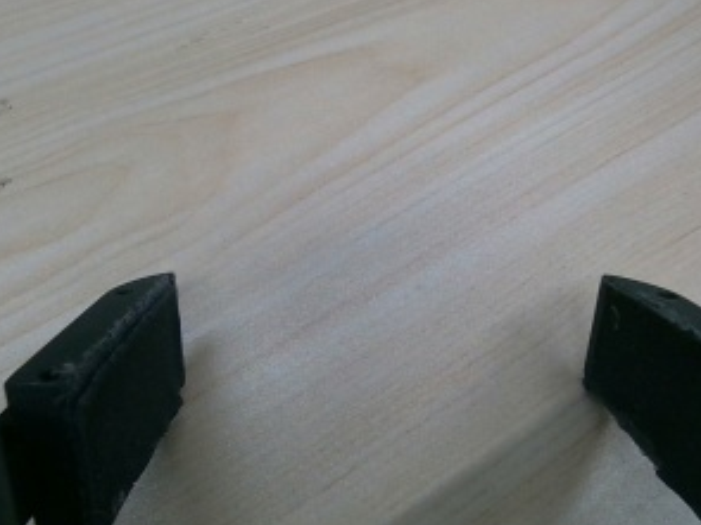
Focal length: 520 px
What's the z-distance of the spot at (295, 214) from the camera in centimetres? No need to be exact.
=> 12
For this image, determine the depth of the spot at (67, 233). [centimetres] No need to be exact.
=> 12
Tell me how far into the scene the spot at (557, 488) sits, measured from the camera. [centimetres] No need to be exact.
=> 10
How far are the spot at (559, 51) and the spot at (207, 476) from each other in centimetres? No need to be exact.
=> 15
Measure how far the spot at (298, 169) and the spot at (557, 488) are from each other. [centimetres] No need to be exact.
=> 9
please estimate depth for the spot at (298, 169)
[centimetres] No need to be exact.
=> 13
